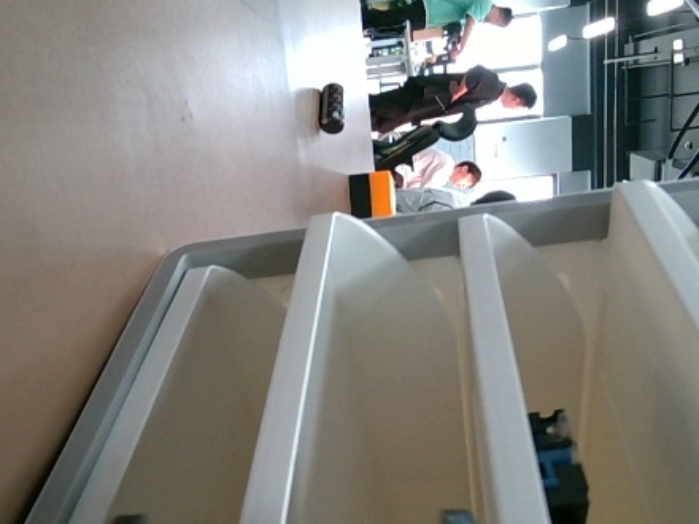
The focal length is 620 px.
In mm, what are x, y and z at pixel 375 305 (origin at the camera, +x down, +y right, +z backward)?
(21, 12, -292)

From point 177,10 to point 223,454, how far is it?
250 millimetres

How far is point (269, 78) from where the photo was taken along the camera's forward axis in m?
0.554

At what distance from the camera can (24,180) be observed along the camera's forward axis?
0.210 meters

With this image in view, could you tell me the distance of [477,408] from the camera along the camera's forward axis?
0.627ft

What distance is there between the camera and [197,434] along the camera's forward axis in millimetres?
257

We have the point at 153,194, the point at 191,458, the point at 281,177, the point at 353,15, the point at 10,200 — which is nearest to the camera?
the point at 10,200

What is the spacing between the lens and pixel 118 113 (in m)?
0.279

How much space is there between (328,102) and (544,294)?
546 mm

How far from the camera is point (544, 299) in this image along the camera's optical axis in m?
0.298

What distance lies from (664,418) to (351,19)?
1093mm

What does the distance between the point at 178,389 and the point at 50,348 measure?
0.057 meters

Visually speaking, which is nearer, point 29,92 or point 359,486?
point 29,92

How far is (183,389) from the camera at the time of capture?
9.99 inches

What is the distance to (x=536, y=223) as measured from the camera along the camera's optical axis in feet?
0.958

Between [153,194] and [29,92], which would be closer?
[29,92]

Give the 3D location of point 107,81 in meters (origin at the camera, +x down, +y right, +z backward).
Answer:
(-0.079, -0.106, -0.272)

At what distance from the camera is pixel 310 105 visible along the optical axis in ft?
2.393

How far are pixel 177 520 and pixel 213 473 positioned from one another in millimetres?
35

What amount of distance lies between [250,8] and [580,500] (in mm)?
448

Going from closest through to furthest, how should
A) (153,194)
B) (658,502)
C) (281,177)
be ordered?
(658,502), (153,194), (281,177)

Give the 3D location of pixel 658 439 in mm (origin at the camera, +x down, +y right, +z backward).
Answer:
(65, 113, -222)

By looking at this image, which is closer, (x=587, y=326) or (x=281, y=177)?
(x=587, y=326)
